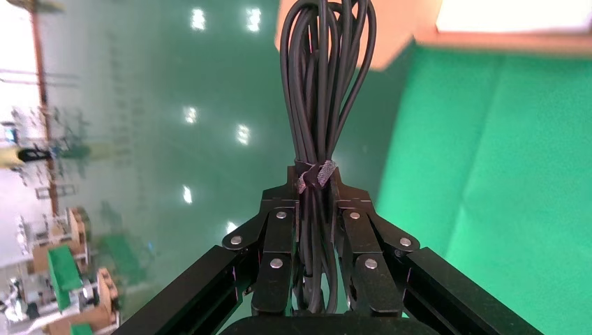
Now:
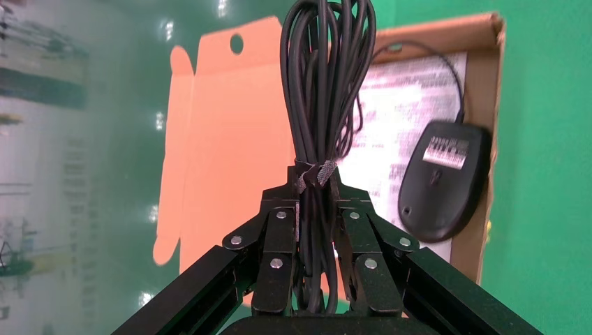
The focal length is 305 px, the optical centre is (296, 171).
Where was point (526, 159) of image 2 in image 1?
out of view
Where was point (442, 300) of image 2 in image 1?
on the gripper
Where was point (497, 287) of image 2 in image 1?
out of view
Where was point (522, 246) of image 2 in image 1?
out of view
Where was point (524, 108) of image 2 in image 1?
out of view
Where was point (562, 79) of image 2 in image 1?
out of view
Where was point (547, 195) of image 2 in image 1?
out of view
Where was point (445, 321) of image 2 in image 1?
on the gripper
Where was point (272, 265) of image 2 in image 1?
on the gripper
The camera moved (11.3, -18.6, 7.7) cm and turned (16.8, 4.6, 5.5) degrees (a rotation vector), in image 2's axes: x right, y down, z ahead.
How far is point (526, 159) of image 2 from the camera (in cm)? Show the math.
In image 1: out of view, so can't triangulate
Depth by eye ≈ 23.3 cm
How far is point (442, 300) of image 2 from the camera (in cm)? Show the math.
In image 1: it moves with the camera, so can't triangulate
Depth by eye ≈ 9.1 cm
